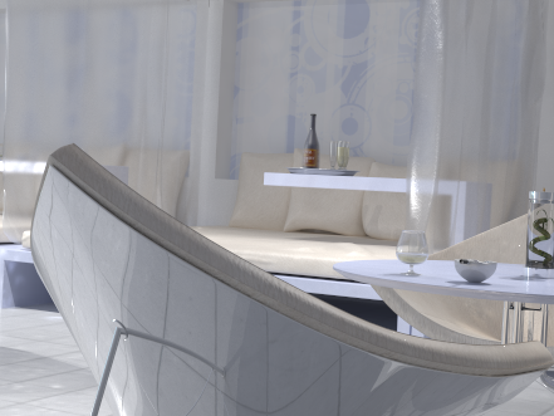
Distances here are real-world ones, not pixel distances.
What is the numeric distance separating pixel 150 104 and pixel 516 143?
220 centimetres

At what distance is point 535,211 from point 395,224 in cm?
398

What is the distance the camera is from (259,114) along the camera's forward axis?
7371 millimetres

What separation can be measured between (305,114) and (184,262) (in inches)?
223

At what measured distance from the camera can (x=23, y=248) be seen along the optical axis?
5.66 meters

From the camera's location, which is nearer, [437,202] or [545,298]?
[545,298]

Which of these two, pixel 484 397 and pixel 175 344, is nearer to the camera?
pixel 175 344

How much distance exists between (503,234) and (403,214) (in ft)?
9.14

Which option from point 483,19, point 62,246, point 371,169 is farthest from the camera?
point 371,169

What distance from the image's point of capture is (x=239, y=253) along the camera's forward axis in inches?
195

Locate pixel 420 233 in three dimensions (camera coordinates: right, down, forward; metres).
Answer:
(0.29, 0.05, 2.32)

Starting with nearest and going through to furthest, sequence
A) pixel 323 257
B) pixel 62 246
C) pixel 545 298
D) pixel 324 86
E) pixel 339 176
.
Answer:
pixel 62 246, pixel 545 298, pixel 323 257, pixel 339 176, pixel 324 86

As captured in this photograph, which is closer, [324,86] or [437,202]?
[437,202]

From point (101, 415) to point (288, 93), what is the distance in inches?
169

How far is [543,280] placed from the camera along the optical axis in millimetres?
2373

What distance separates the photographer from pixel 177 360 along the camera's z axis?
173 centimetres

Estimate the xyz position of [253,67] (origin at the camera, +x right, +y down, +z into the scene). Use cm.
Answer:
(-16, -93, 739)

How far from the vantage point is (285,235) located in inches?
250

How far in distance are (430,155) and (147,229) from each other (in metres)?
3.13

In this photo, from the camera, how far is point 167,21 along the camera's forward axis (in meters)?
6.83

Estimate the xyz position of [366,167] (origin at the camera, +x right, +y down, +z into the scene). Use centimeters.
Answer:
(53, -24, 677)

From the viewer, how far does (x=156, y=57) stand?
22.3 ft

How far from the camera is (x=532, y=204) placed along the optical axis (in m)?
2.47
